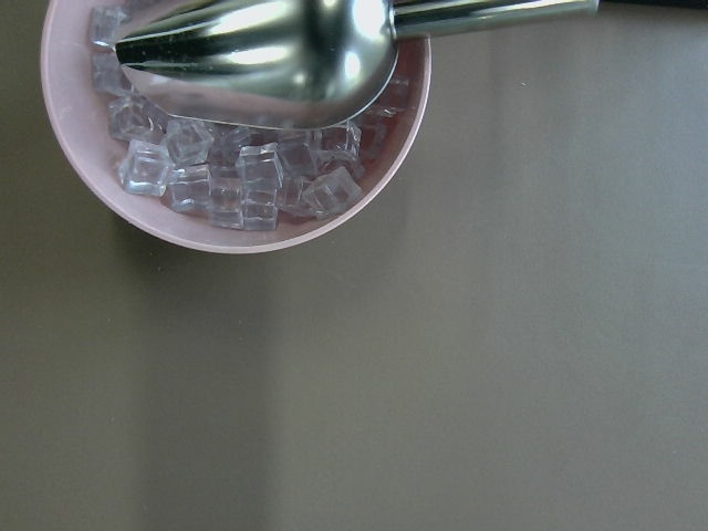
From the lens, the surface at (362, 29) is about 24.4 cm away.
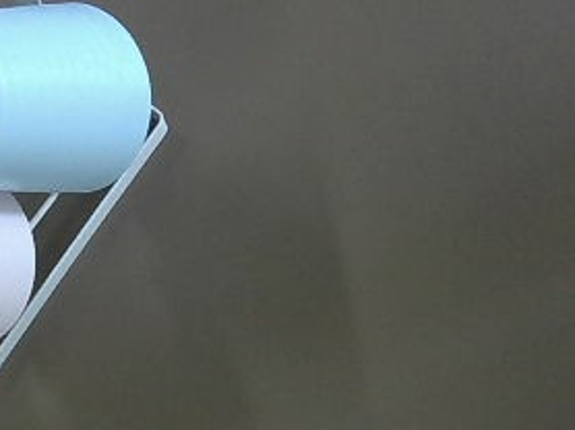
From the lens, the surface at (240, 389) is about 44.0 cm away.
